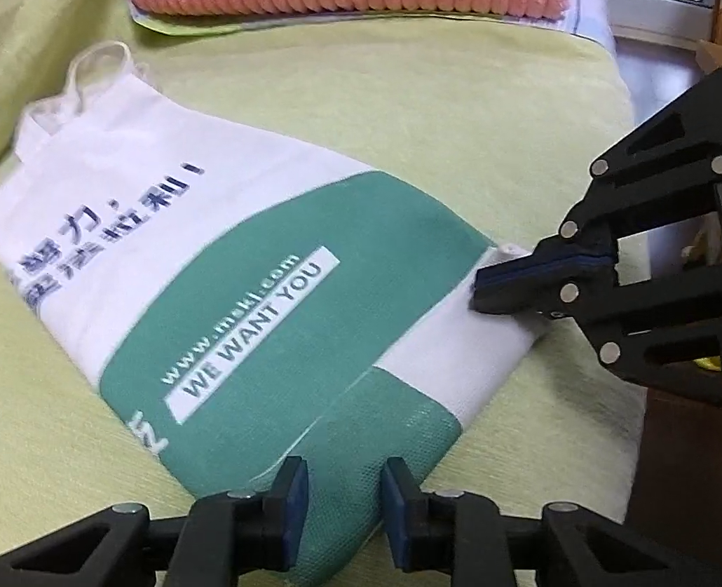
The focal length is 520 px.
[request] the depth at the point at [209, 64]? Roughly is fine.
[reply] 50 centimeters
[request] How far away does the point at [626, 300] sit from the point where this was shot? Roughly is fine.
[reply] 15 centimeters
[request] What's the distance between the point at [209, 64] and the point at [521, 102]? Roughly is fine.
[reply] 33 centimeters
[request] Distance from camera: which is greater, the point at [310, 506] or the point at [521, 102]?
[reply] the point at [521, 102]
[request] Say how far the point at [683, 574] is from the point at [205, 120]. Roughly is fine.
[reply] 34 centimeters
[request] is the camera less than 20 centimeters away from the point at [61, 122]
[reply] nope
